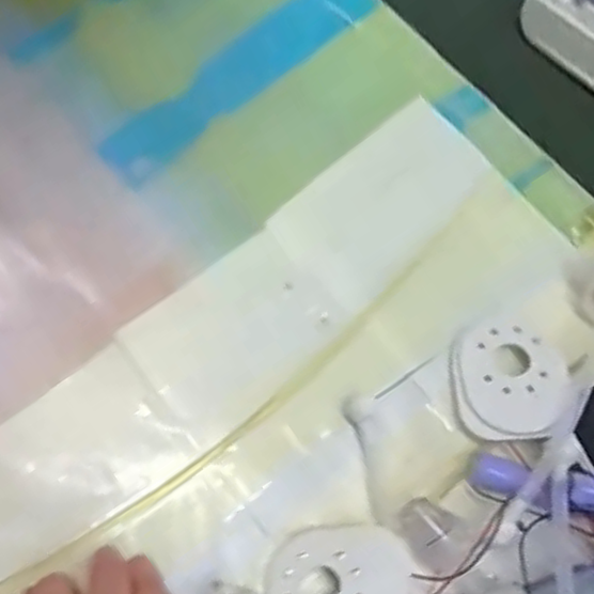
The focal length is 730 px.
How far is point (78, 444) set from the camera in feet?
0.99

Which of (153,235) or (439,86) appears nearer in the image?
(153,235)

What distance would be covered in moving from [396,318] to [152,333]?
4.39 inches

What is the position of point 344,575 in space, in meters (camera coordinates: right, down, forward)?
(0.019, 0.112, 0.288)

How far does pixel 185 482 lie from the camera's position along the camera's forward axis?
0.989ft

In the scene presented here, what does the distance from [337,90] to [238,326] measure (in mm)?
132

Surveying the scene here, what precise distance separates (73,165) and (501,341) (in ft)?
0.71

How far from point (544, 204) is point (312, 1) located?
0.15 metres

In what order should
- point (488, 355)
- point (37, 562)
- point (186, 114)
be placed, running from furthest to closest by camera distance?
1. point (186, 114)
2. point (488, 355)
3. point (37, 562)

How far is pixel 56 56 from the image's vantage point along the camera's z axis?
0.37 meters

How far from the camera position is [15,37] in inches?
14.26

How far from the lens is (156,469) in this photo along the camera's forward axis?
0.30m

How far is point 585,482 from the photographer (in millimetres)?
305

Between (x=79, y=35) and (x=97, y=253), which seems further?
(x=79, y=35)

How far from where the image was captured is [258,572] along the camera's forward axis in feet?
0.96

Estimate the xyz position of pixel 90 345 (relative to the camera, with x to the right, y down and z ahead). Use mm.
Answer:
(-93, 21, 318)

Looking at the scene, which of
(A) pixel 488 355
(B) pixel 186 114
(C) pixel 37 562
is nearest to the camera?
(C) pixel 37 562

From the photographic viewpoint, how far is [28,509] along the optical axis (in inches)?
11.32

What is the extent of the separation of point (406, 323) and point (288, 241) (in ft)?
0.22

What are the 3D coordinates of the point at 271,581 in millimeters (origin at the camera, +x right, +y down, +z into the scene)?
(-10, 117, 289)

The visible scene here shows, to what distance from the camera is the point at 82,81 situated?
0.38 meters

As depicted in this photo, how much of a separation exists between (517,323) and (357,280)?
0.240 ft

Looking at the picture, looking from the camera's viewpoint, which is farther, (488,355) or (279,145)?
(279,145)
